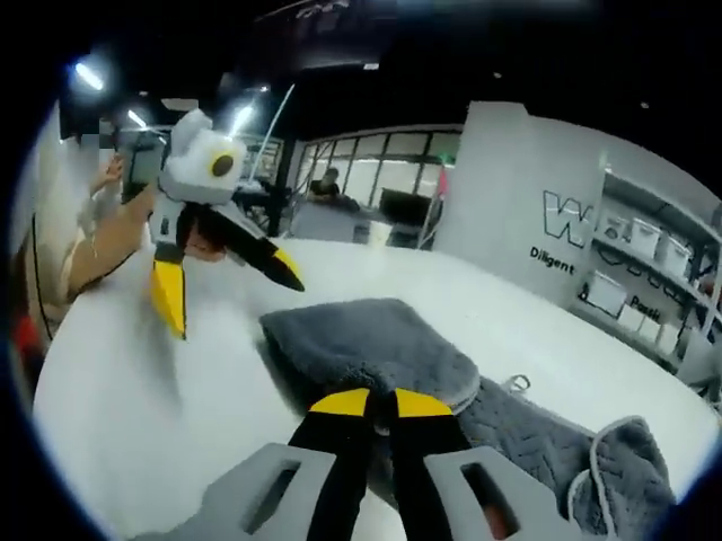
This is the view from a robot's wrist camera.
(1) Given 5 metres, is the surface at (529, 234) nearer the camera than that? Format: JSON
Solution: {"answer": true}
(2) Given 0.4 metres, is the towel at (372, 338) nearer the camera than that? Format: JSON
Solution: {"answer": true}
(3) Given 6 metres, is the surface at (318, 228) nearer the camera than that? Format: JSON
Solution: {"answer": true}
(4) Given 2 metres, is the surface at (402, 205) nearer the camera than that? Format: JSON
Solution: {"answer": false}
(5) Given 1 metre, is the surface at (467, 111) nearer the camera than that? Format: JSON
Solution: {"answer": false}
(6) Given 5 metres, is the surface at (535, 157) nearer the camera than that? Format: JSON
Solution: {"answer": true}
